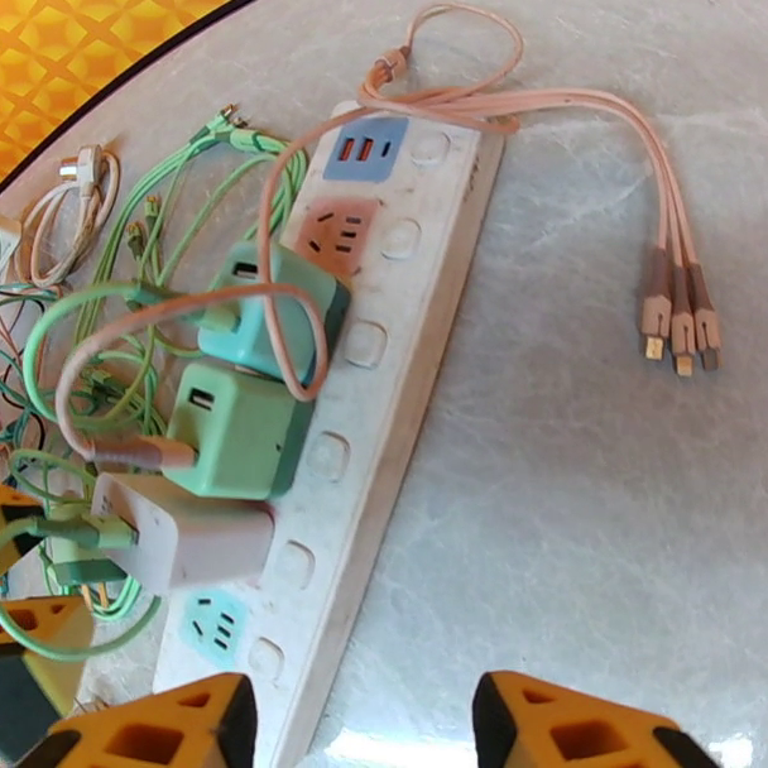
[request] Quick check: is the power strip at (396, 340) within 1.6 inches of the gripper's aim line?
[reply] Yes.
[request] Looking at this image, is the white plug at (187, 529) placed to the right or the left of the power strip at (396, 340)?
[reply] Left.
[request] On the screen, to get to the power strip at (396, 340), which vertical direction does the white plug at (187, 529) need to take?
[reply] Up.
